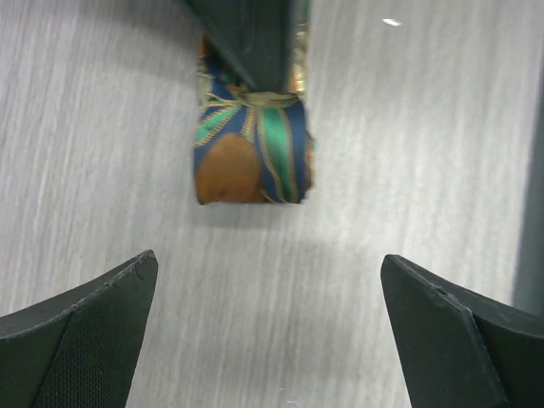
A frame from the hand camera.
**Please report the distance between the lens and the surface at [168, 271].
[1] 83cm [2] 21cm [3] 42cm**
2

**Please report the distance between the lens and the surface at [512, 393].
[1] 15cm [2] 7cm**
2

**Please report the distance between the lens and the surface at [413, 272].
[1] 8cm [2] 12cm**
2

**Please report the distance between the lens and the surface at [17, 105].
[1] 6cm [2] 12cm [3] 22cm [4] 3cm**
3

**Please report the distance between the lens and the surface at [213, 296].
[1] 21cm [2] 11cm [3] 6cm**
1

**Please report the distance between the lens and the surface at [104, 228].
[1] 72cm [2] 22cm [3] 39cm**
2

**Determine whether the surface at [321, 265] is positioned at a distance of less than 48cm from the camera.
[1] Yes [2] No**
1

